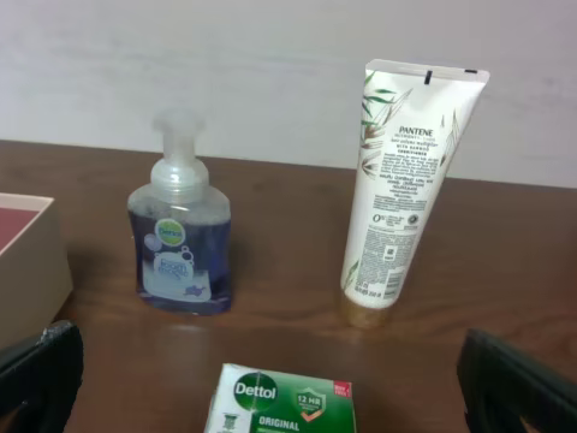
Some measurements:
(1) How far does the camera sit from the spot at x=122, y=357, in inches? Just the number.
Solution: 11.0
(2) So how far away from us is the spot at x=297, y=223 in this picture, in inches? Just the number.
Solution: 18.4
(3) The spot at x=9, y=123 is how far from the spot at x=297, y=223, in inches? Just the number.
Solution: 18.5
